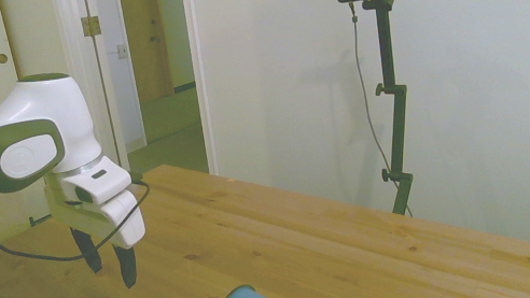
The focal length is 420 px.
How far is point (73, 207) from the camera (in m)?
0.657
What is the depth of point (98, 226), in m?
0.626
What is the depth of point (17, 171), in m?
0.512
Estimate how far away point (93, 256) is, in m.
0.714
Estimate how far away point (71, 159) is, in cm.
58.6
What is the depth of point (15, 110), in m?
0.532
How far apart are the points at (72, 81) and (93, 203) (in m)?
0.173
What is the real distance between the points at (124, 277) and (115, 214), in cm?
13.8
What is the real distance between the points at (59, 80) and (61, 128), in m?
0.065
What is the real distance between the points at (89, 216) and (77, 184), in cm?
7.3
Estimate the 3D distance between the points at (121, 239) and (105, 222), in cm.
3.6
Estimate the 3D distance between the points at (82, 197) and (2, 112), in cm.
15.3
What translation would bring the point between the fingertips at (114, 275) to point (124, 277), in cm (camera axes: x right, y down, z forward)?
2.7, -1.5, -4.6
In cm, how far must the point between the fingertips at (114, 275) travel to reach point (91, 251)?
5.7
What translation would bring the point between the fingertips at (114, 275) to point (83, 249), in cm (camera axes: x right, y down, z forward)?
-5.4, -4.3, 0.5
